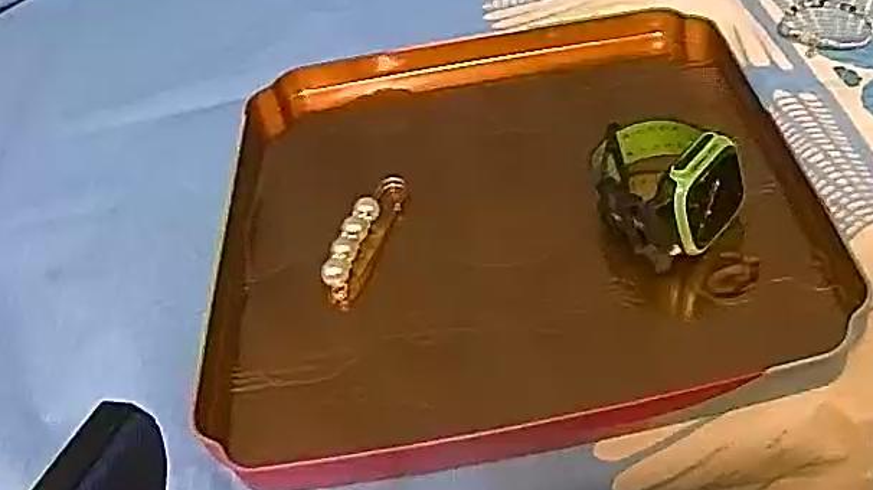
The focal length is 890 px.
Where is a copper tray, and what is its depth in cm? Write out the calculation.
Location: (300, 333)
Endpoints: (213, 295), (814, 193)
Size in the image = √((814 − 213)² + (295 − 193)²) = 610 px
True size ≈ 25.5 cm
Distance from the camera = focal length × true size / size in the image = 890 × 25.5 / 610 = 37.2 cm
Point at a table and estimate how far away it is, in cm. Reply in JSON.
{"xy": [121, 116], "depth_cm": 49.9}
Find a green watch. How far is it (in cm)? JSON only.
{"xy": [677, 192], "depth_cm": 32.9}
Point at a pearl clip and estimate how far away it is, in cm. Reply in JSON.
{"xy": [360, 242], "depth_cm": 37.7}
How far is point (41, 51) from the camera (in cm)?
58.7
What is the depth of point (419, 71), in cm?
48.2
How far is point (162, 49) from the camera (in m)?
0.560
